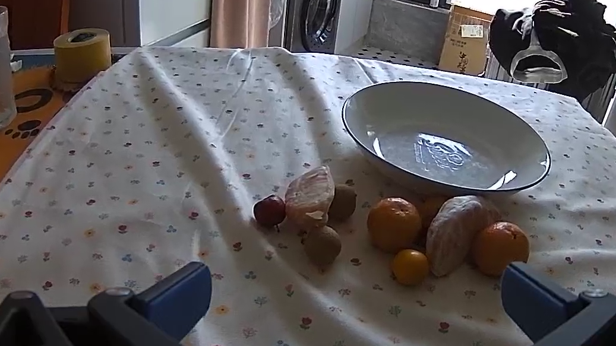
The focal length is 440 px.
Which vertical edge of the frame is the closest one to the yellow tape roll, right or left?

Left.

Rotating the image by a half turn, which half holds the yellow tape roll, right or left?

Right.

Using a camera frame where z increases straight out from the lens, is the z value of the small brown round fruit seen at <321, 245> larger than that of the yellow tape roll?

No.

